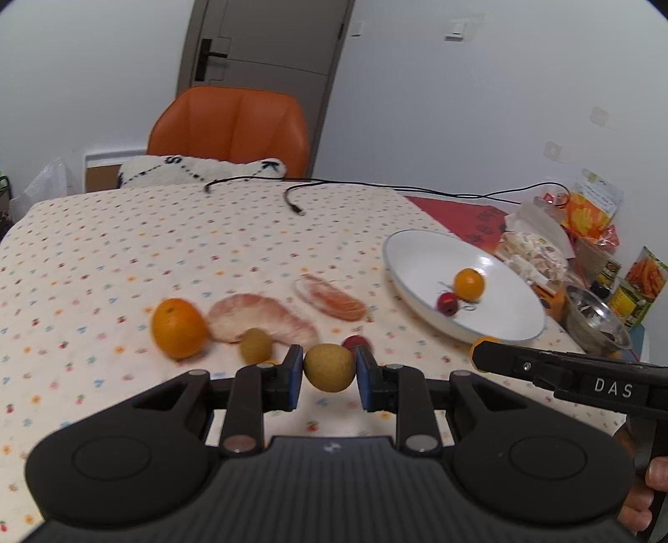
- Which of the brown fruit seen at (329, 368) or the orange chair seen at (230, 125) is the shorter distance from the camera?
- the brown fruit
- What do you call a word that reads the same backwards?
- A palindrome
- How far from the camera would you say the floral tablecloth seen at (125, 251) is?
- about 0.278 m
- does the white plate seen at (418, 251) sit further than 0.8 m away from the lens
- no
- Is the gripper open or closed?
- The gripper is partly open, with its jaws apart around a small round object.
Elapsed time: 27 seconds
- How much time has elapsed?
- 27 seconds have elapsed.
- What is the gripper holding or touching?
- It appears to be holding a small, round, brownish-yellow fruit between its jaws.
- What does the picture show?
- A black gripper reaches over a table with a patterned cloth, where fruit, pieces that look like raw meat and a white plate are laid out, with an orange chair and a door behind.
